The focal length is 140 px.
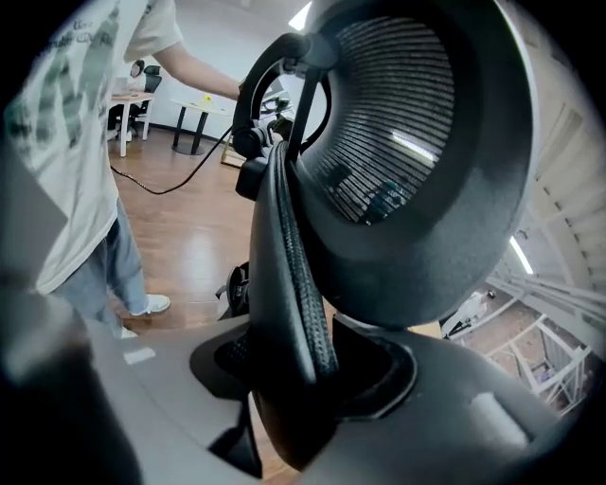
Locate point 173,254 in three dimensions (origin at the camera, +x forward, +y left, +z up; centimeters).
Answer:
(91.3, 106.6, -9.7)

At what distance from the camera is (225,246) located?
122.2 cm

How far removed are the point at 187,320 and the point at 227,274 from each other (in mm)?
461

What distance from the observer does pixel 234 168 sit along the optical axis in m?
2.145

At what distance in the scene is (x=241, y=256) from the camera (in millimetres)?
1250

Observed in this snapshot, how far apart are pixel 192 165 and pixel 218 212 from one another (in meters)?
1.022

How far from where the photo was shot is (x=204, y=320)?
77.6 cm

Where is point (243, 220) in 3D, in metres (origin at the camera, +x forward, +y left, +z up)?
(1.540, 0.702, 0.251)

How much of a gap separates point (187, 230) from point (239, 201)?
763 mm

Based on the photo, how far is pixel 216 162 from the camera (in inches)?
77.93

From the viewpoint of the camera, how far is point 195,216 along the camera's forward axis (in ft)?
4.017

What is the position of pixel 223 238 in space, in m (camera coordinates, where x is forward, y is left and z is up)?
(1.264, 0.784, 0.039)

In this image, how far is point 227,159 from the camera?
6.720 ft

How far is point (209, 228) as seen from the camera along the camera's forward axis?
1237 millimetres

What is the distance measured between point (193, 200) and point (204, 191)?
215mm

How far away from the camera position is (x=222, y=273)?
1.052 metres
